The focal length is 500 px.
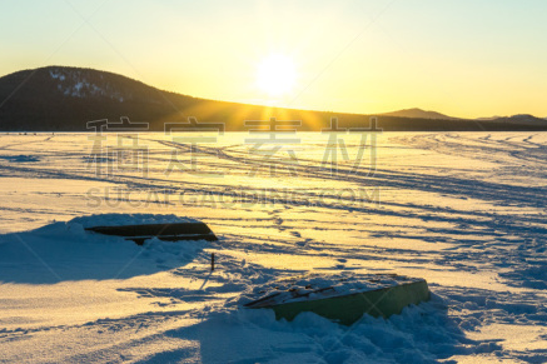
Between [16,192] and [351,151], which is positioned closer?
[16,192]

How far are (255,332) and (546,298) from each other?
4595 millimetres

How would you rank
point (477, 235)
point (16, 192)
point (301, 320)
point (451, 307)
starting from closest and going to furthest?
point (301, 320)
point (451, 307)
point (477, 235)
point (16, 192)

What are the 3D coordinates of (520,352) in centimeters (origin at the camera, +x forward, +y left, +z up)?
(525, -243, -169)

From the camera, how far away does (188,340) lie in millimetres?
4921

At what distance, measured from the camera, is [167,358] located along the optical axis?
4500 mm

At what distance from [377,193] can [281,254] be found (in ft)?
30.8

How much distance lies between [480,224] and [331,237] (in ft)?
14.5

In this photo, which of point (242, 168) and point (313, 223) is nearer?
point (313, 223)

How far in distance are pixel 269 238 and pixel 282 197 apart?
6169 mm

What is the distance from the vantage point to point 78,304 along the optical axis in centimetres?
584

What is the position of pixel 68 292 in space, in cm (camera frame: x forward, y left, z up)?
(632, 267, -143)

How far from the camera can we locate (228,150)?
124 ft

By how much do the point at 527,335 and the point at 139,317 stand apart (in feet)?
14.1

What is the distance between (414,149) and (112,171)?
25766 millimetres

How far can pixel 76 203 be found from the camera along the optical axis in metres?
14.1

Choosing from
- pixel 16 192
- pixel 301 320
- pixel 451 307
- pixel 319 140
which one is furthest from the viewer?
pixel 319 140

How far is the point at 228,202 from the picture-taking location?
15478mm

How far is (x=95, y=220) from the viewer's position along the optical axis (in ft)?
32.1

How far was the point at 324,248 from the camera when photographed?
1003cm

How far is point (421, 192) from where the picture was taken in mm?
18544

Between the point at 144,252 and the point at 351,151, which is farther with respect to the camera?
the point at 351,151

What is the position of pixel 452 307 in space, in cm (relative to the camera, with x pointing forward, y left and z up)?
(682, -232, -163)
